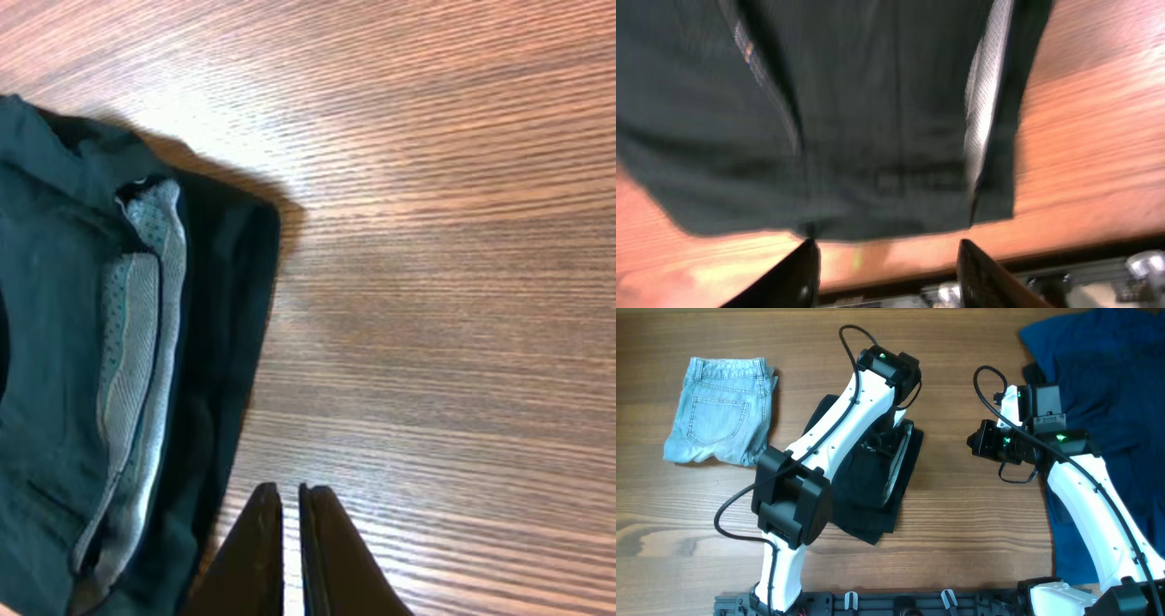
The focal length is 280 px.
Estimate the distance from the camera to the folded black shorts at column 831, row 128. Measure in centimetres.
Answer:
20.9
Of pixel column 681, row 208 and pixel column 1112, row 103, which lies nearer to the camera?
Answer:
pixel column 1112, row 103
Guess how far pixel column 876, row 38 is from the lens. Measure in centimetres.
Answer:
16.2
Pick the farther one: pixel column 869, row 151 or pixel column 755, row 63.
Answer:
pixel column 869, row 151
